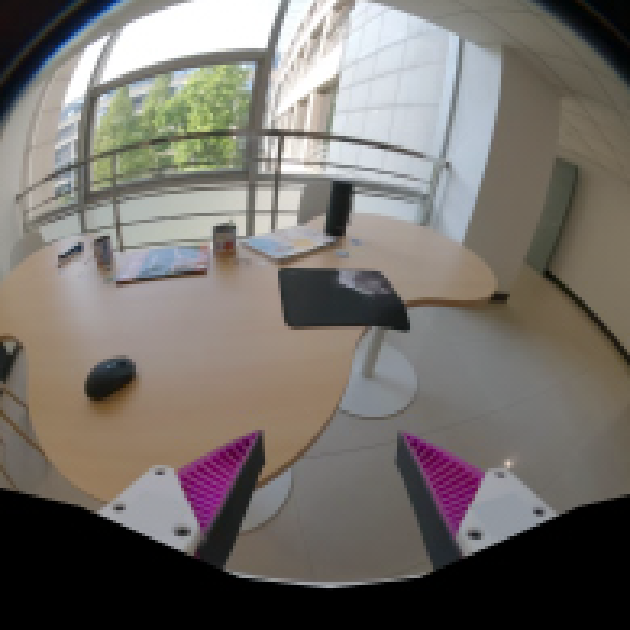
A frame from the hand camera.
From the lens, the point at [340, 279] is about 0.75m away.
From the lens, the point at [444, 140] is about 1.90m away.
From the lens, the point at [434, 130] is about 2.03m away.
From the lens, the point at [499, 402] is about 1.38m away.
